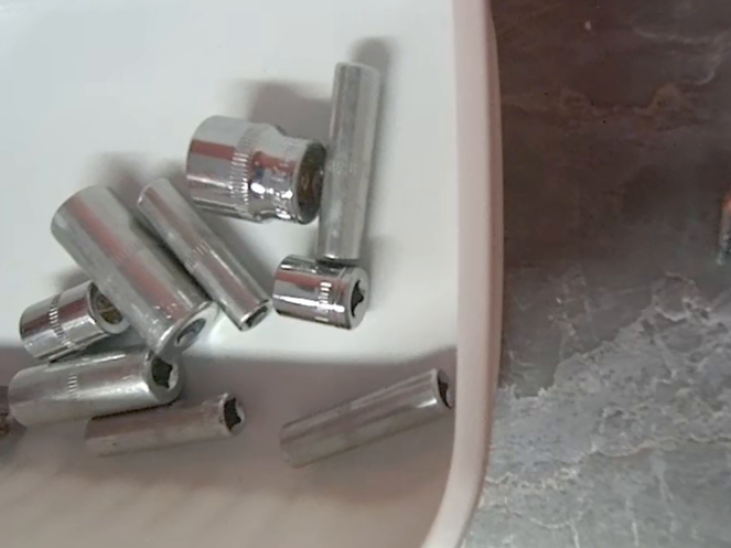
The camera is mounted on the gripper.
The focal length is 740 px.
the spot at pixel 562,526 vs the spot at pixel 99,494 nearer camera: the spot at pixel 562,526
the spot at pixel 129,297 vs the spot at pixel 689,277 nearer camera: the spot at pixel 689,277
the spot at pixel 362,135 vs the spot at pixel 62,157 nearer camera: the spot at pixel 362,135
depth of the spot at pixel 233,386: 0.217 m
the spot at pixel 362,135 → the spot at pixel 99,494 length: 0.120 m
